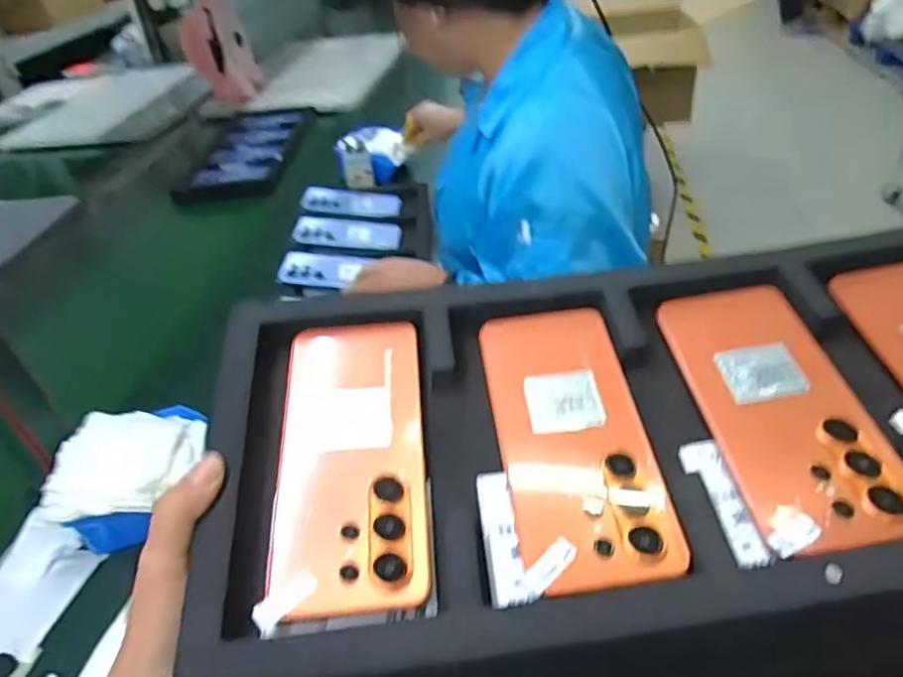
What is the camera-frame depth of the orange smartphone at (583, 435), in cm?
34.0
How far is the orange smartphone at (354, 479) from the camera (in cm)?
34.2
